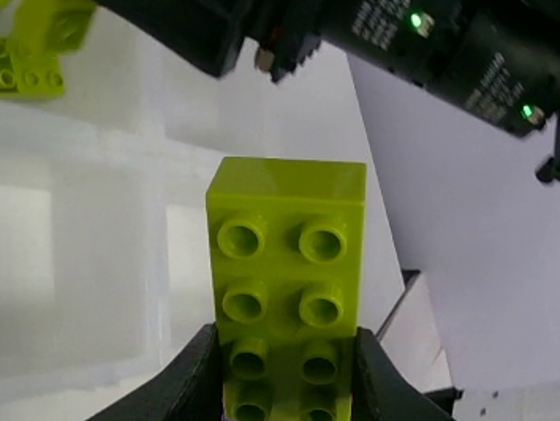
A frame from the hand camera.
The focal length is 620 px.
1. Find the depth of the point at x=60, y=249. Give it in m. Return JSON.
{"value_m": 0.376}
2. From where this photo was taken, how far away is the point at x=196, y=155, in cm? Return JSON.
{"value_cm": 38.7}
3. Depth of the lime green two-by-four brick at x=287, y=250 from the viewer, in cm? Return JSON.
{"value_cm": 12.3}
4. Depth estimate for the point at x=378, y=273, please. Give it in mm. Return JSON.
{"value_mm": 776}
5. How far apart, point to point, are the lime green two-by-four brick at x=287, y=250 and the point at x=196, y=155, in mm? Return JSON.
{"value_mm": 272}
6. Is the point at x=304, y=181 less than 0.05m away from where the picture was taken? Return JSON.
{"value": false}
